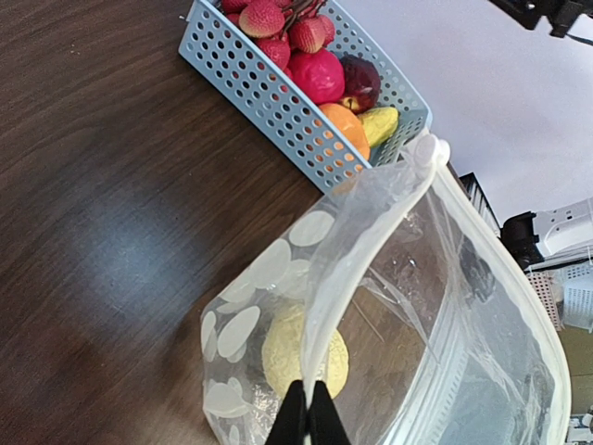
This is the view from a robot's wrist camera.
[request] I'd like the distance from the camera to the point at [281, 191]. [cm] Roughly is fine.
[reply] That's 32cm.
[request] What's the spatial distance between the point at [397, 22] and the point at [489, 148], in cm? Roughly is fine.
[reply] The distance is about 33cm.
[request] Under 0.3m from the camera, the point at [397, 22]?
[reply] no
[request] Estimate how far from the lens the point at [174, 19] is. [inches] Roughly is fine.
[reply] 11in, roughly.
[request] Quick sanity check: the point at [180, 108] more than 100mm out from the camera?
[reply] yes
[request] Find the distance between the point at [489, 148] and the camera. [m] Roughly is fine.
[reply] 0.58m or so.
